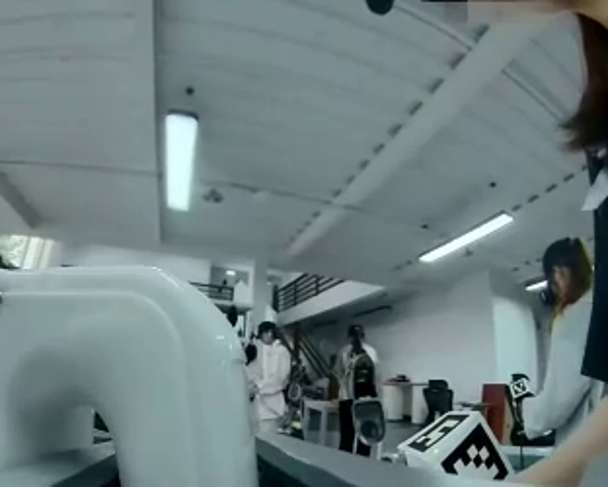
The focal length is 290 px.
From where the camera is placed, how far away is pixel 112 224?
348.1cm

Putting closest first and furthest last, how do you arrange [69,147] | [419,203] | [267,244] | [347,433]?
[69,147] < [347,433] < [419,203] < [267,244]

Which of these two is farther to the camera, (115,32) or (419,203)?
(419,203)

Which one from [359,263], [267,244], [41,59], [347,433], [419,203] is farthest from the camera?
[359,263]

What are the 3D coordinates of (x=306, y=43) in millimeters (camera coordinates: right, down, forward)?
(97, -1264, 1813)

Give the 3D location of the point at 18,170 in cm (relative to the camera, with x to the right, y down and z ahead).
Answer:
(-295.9, -96.5, 219.6)

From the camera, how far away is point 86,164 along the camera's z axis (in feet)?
7.987

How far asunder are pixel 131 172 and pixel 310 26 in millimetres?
2104

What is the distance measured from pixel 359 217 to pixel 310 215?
569mm

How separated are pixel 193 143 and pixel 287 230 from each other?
87.63 inches

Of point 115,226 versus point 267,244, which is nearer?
point 115,226

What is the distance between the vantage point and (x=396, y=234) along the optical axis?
4.098 m

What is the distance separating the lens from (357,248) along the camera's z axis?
4.447 m

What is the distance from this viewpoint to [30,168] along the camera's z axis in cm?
223.3

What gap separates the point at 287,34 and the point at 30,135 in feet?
7.773

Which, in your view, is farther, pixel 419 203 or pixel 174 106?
pixel 419 203

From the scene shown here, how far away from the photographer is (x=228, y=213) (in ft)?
11.786

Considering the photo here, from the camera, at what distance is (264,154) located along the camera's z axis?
2724 mm

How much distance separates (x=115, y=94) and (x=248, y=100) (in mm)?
1006

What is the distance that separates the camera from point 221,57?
1.798m

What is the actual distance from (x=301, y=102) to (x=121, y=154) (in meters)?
1.689

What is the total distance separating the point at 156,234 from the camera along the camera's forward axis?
11.806ft

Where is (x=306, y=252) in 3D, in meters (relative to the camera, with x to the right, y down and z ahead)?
(0.045, 0.126, 4.441)
